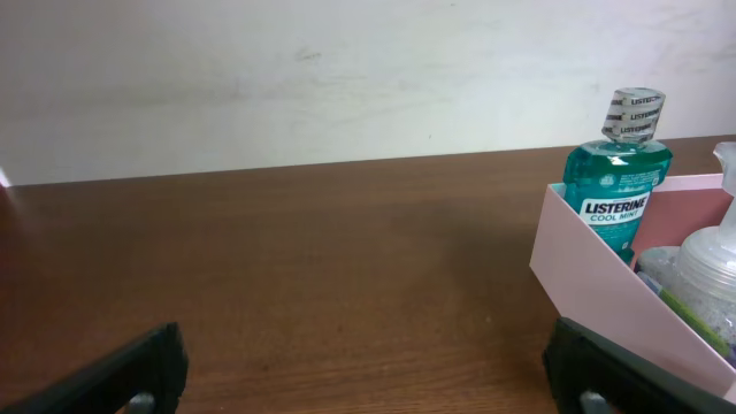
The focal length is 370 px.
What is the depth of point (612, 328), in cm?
25.3
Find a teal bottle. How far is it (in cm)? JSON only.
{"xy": [616, 167], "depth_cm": 27.8}
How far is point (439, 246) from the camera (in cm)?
41.2
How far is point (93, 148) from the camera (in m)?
0.596
